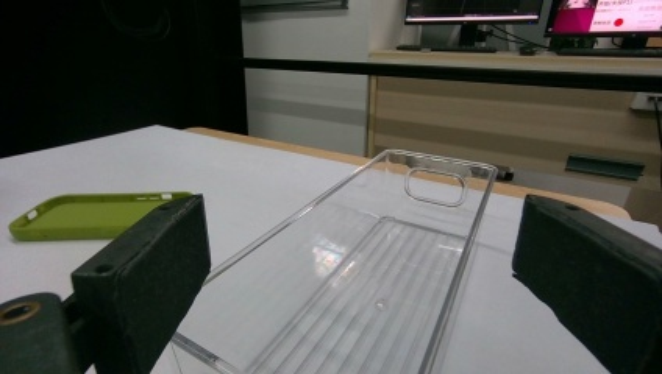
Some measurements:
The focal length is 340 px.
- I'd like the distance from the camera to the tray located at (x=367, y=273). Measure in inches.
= 10.4
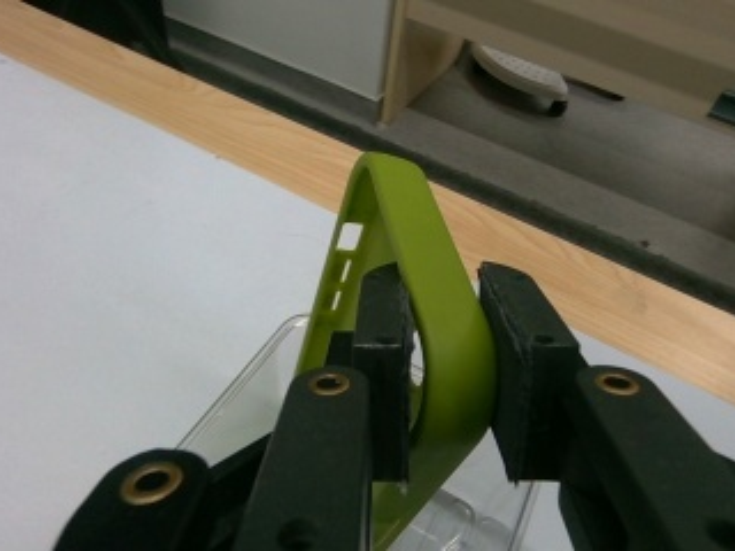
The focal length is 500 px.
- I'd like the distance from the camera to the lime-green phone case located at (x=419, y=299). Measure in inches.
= 3.6
